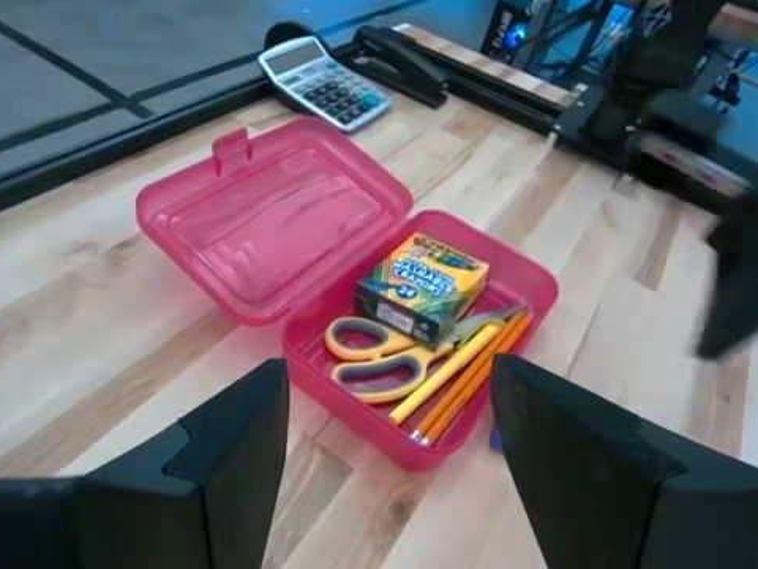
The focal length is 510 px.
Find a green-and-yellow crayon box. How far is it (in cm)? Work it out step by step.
Location: (422, 288)
Edge pixels: (378, 265), (467, 310)
Apparent span = √((467 − 378)² + (310 − 265)²) = 100 px
Actual span ≈ 7.8 cm
Depth = focal length × actual span / apparent span = 510 × 7.8 / 100 = 39.8 cm
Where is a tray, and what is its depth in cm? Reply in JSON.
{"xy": [363, 411], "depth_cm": 32.2}
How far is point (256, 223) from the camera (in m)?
0.432
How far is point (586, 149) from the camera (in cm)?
66.7
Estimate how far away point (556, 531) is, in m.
0.080
